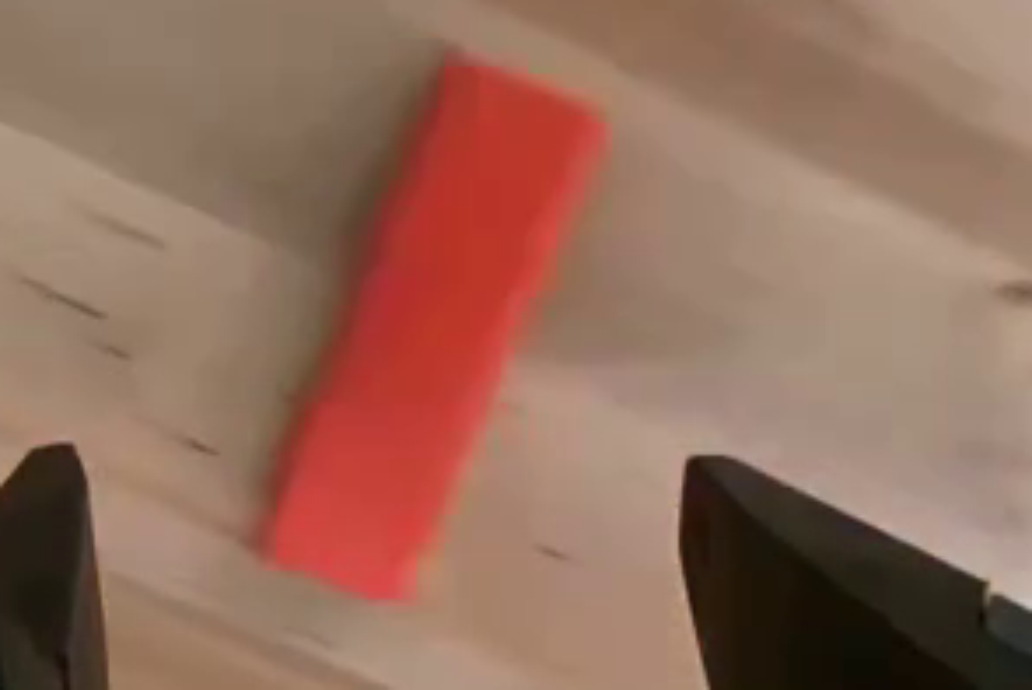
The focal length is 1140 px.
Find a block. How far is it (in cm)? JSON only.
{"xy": [432, 323], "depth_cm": 17.5}
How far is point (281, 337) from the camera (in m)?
0.178
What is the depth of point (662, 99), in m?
0.171
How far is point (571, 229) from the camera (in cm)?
17.5
